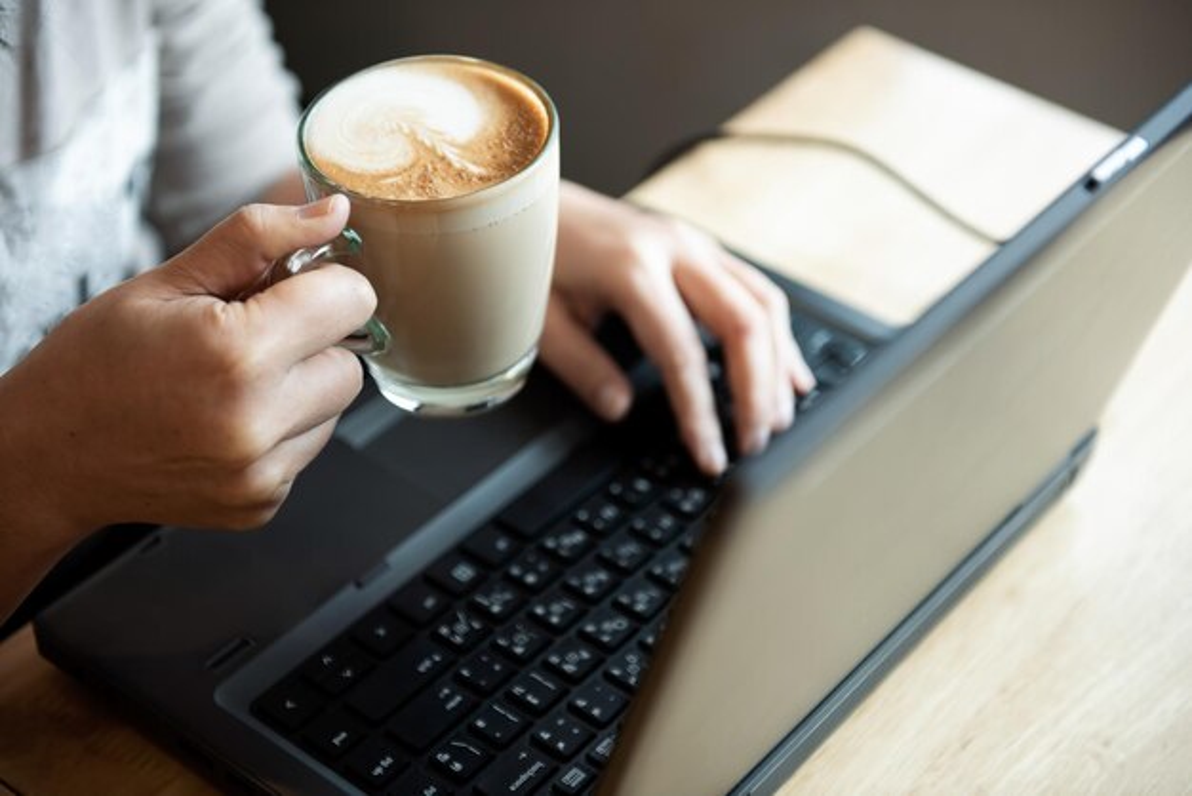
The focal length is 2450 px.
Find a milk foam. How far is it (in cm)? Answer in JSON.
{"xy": [423, 130], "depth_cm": 75.7}
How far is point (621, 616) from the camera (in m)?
0.801
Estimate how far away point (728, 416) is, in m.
0.886
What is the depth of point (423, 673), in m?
0.779
